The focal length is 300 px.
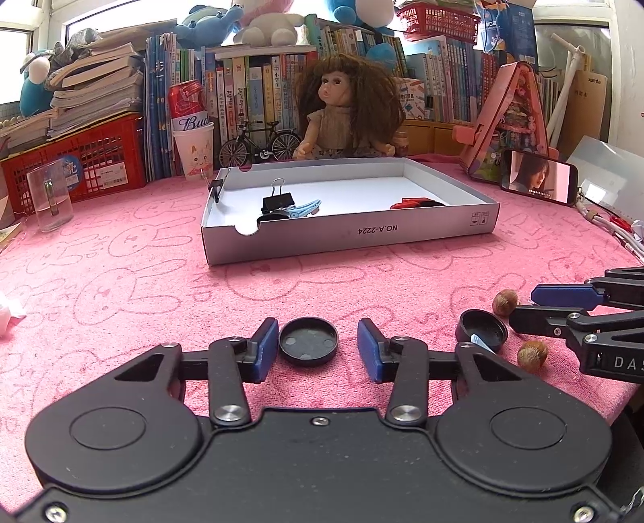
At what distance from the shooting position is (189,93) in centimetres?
41.8

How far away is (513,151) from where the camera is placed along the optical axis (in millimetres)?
437

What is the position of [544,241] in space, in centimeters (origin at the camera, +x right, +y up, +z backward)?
(26.6, 1.4, -28.5)

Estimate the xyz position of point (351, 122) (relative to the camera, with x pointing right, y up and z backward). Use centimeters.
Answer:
(5.6, 23.3, -49.8)

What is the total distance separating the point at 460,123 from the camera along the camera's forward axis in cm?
66.5

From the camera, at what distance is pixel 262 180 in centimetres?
43.7

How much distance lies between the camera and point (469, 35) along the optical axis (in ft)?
1.846

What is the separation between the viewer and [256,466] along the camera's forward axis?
0.044 m

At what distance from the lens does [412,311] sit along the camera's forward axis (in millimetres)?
192

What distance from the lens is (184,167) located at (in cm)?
49.1

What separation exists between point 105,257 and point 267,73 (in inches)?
18.98

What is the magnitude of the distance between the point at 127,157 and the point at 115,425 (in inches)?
22.66

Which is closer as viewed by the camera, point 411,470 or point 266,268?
point 411,470

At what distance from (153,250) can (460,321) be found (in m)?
0.274

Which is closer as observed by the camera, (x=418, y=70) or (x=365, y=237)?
(x=365, y=237)

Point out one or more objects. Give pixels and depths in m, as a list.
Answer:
- pink cloth [160, 250]: 0.269 m
- doll [346, 109]: 0.490 m
- white box [350, 233]: 0.255 m
- black cap [308, 341]: 0.166 m

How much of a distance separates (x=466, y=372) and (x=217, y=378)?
71mm

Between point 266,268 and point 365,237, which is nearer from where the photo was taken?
point 266,268
